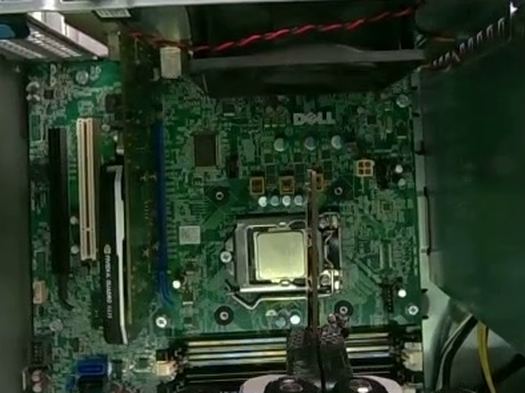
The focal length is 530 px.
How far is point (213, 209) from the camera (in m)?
0.335
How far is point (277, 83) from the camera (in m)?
0.253
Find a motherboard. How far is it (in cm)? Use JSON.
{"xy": [169, 192], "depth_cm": 33.5}
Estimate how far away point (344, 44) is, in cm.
19.5
